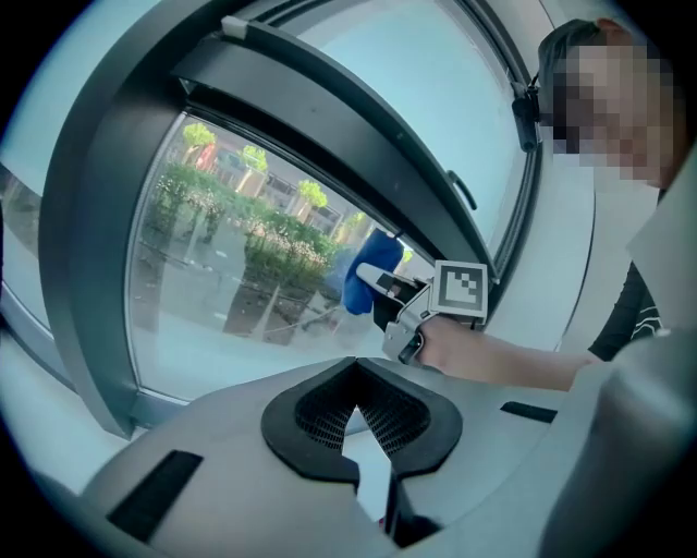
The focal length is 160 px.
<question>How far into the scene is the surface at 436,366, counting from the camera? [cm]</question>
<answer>18.3 centimetres</answer>
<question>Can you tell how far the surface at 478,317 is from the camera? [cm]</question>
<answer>15.9 centimetres</answer>
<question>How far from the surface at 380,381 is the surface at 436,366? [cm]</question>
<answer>15.0 centimetres</answer>
